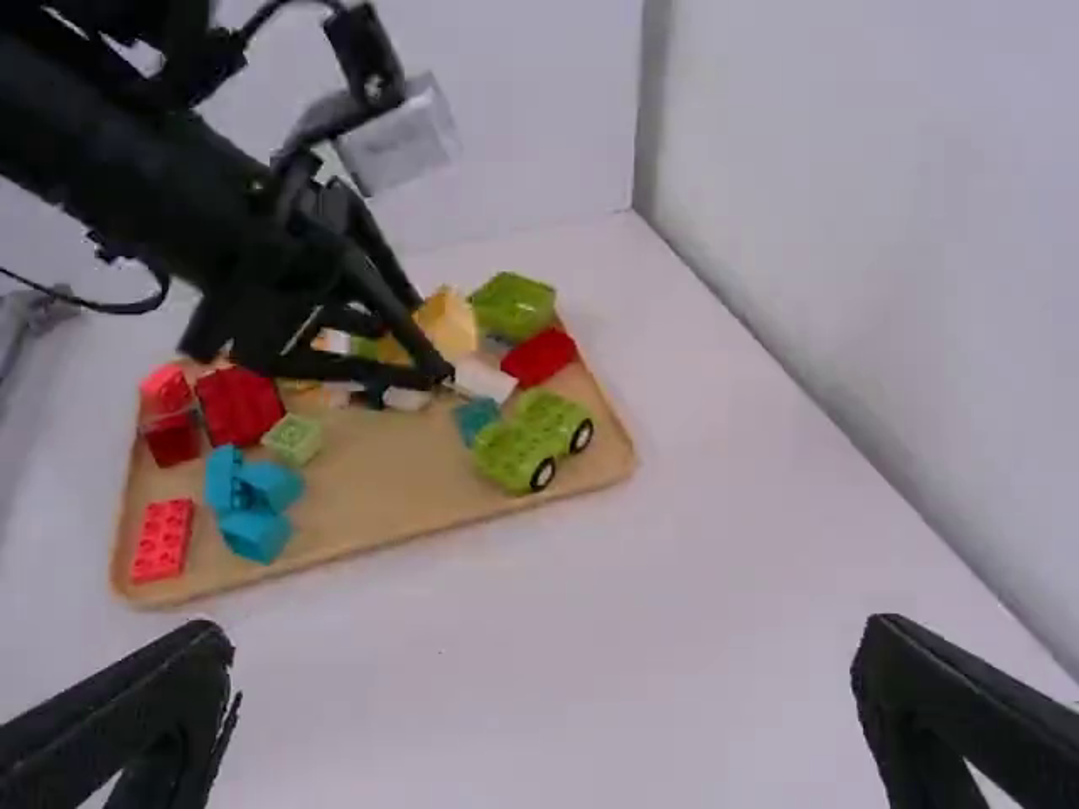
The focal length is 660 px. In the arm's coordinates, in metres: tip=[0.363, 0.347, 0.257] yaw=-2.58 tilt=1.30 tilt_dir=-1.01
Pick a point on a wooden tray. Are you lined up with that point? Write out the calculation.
Wooden tray: at (390, 525)
Where the gripper would land if it went straight down: below the image
Error right in the image ≈ -0.117 m
Error up in the image ≈ 0.257 m
Image right, in the arm's axes = (cos(yaw), sin(yaw)) = (cos(-2.58), sin(-2.58)) = (-0.846, -0.533)
Image up, in the arm's axes = (-sin(yaw), cos(yaw)) = (0.533, -0.846)
Move = error right · image right + error up · image up = -0.117 · (-0.846, -0.533) + 0.257 · (0.533, -0.846) = (0.236, -0.155) m
Target = tip + move = (0.363, 0.347) + (0.236, -0.155) = (0.599, 0.192) m
Length of the move = √(0.236² + (-0.155)²) = 0.282 m
Lined up (within 0.02 m)? 0.282 ≥ 0.02, so no
